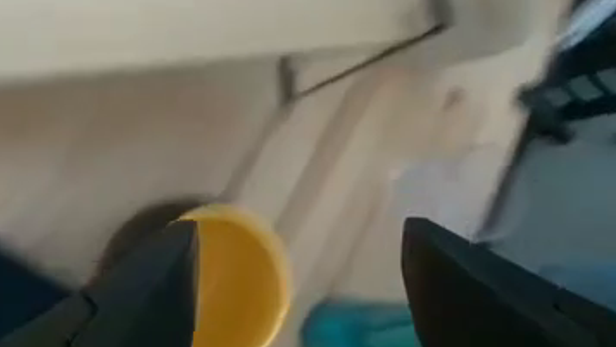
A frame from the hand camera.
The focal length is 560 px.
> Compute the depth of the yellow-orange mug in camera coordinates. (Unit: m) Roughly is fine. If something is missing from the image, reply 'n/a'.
0.32
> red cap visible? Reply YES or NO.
NO.
